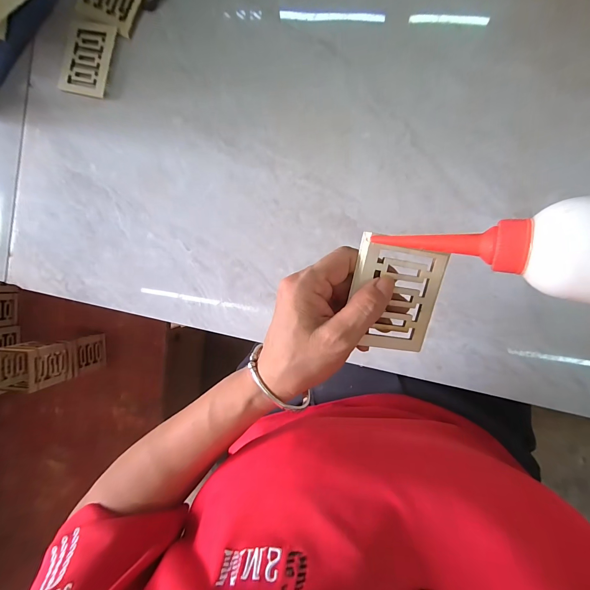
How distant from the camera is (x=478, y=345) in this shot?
0.332 meters

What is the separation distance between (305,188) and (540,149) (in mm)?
242

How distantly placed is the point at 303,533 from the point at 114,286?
1.115 feet

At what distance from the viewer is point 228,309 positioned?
1.205ft

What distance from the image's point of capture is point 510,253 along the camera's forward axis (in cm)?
16.2

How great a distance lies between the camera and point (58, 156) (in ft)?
1.239

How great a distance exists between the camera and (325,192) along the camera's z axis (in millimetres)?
344

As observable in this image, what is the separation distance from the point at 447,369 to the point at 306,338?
21.7cm

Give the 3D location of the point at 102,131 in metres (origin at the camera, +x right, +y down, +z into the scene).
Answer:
(-0.231, -0.196, 0.372)

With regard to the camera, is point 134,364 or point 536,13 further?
point 134,364

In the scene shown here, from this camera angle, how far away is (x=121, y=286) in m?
0.381

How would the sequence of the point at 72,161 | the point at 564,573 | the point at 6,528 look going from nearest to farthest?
the point at 564,573 → the point at 72,161 → the point at 6,528

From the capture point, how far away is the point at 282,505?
0.189m

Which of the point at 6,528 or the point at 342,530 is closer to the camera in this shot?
the point at 342,530

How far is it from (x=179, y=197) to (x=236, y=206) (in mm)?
72

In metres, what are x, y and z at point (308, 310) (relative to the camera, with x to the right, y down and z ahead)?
(0.008, 0.010, 0.197)

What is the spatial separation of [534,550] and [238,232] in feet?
1.130

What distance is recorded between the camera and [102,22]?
13.95 inches

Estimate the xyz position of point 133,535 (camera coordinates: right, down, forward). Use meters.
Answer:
(-0.111, 0.165, 0.212)

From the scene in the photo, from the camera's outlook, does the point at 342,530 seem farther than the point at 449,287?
No

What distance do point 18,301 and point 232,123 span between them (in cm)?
62.4

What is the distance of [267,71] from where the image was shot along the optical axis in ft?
1.123

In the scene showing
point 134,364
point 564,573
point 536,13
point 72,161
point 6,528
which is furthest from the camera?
point 6,528
